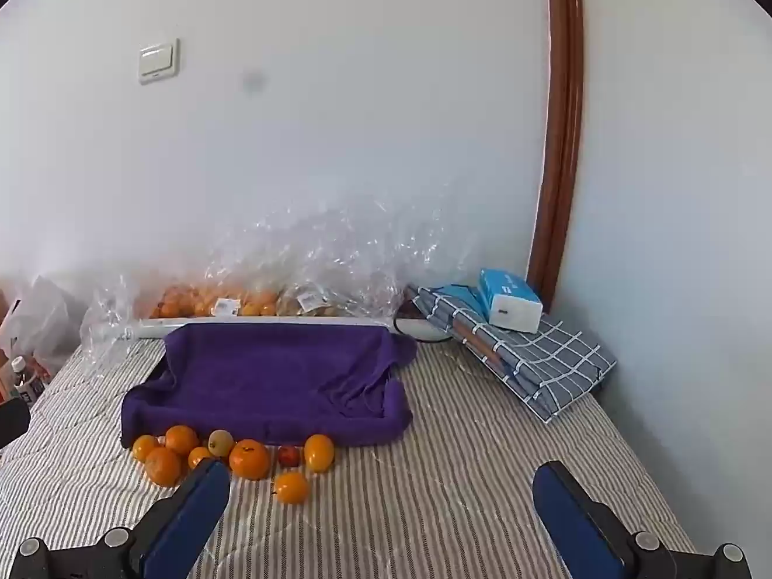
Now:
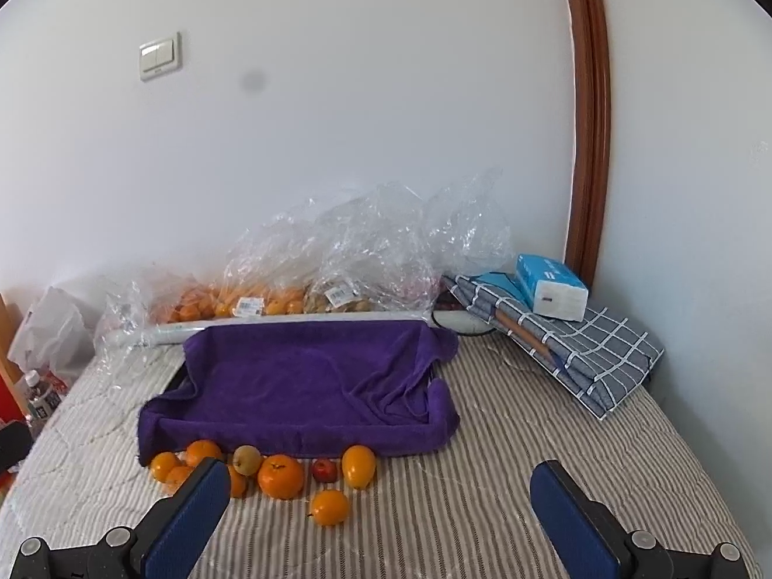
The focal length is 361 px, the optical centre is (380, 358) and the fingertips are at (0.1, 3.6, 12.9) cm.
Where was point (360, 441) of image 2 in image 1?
[321, 431]
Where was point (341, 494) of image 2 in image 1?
[302, 477]
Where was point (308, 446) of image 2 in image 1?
[274, 434]
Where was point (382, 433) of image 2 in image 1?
[341, 425]
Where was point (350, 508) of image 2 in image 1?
[310, 489]
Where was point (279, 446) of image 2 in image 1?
[249, 432]
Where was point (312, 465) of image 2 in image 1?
[278, 451]
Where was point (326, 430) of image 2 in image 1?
[291, 420]
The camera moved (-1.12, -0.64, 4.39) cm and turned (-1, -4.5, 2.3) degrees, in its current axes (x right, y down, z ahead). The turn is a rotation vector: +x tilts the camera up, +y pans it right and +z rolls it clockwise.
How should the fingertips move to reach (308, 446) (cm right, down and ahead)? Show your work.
In image 1: (274, 434)
Lens distortion: small
Without the rotation = (274, 434) rotated by (1, 4.5, -2.3) degrees = (307, 430)
Parallax in y = 430 − 446 = -16 px
Pixels from centre = 430 − 358 = 72 px
Depth = (focal length × move down − pixels from centre × move ahead) ÷ parallax = (361 × (-0.64) − 72 × 4.39) ÷ (-16) = (-231.04 − 316.08) ÷ (-16) = -547.12 ÷ (-16) = 34.2 cm
Right of the camera ≈ -7.1 cm
Down from the camera ≈ 8.6 cm
Offset = (right, down, depth) − fingertips = (-7.1, 8.6, 34.2) − (0.1, 3.6, 12.9) = (-7.2, 5.0, 21.3) cm
If I closed now, would that point be between the fingertips? no
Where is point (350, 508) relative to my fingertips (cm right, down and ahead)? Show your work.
In image 1: (310, 489)
Lens distortion: small
Without the rotation = (310, 489) rotated by (1, 4.5, -2.3) degrees = (344, 483)
Parallax in y = 483 − 508 = -25 px
Pixels from centre = 483 − 358 = 125 px
Depth = (focal length × move down − pixels from centre × move ahead) ÷ parallax = (361 × (-0.64) − 125 × 4.39) ÷ (-25) = (-231.04 − 548.75) ÷ (-25) = -779.79 ÷ (-25) = 31.2 cm
Right of the camera ≈ -2.8 cm
Down from the camera ≈ 13.8 cm
Offset = (right, down, depth) − fingertips = (-2.8, 13.8, 31.2) − (0.1, 3.6, 12.9) = (-2.9, 10.2, 18.3) cm
If I closed now, would that point be between the fingertips? no
